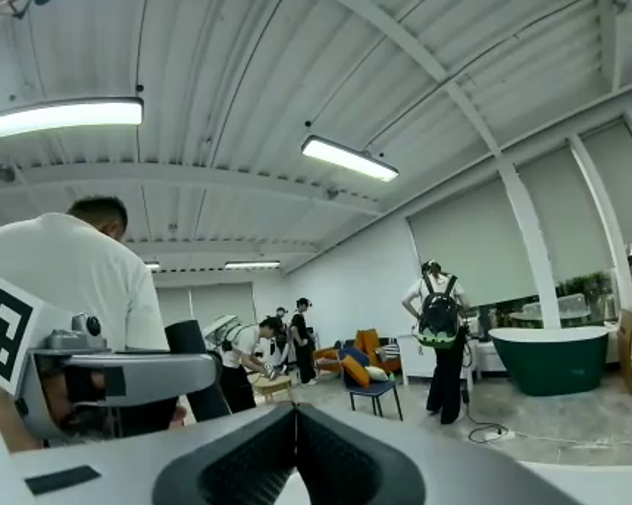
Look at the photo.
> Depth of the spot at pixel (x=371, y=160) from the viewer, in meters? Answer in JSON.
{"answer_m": 2.05}
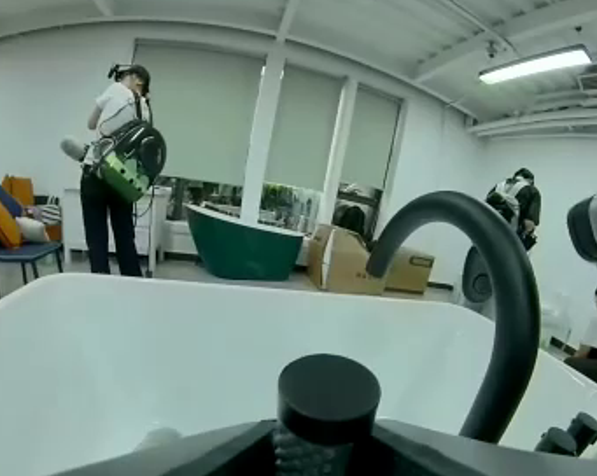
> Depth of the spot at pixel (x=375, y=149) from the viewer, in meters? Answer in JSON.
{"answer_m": 3.34}
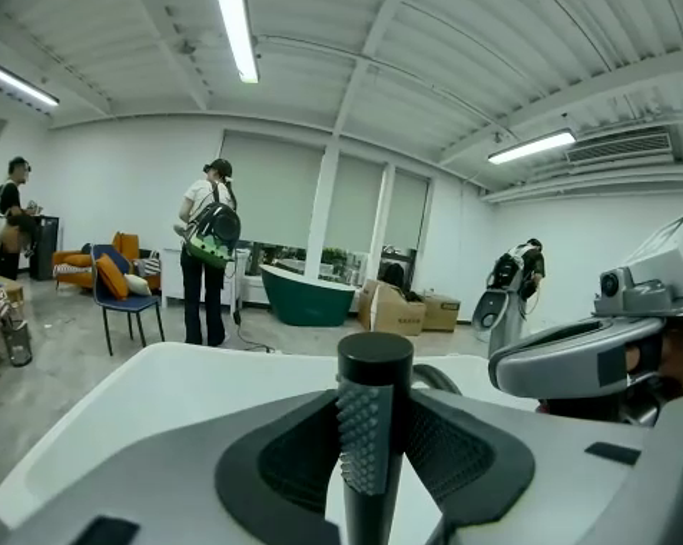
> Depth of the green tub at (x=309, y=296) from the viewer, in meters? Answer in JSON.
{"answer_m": 2.40}
